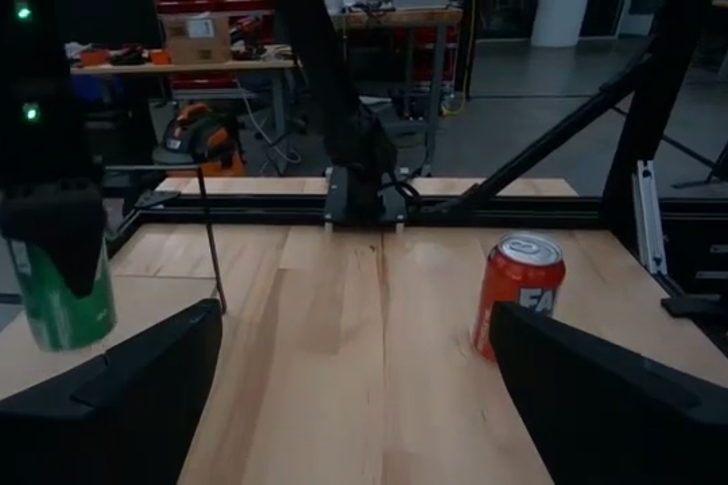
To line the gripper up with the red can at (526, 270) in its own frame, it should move 0.163 meters right and 0.089 meters down.
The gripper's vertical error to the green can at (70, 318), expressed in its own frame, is 0.113 meters down.
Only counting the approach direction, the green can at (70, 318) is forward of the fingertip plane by 0.202 meters.
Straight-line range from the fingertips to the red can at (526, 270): 0.307 meters.
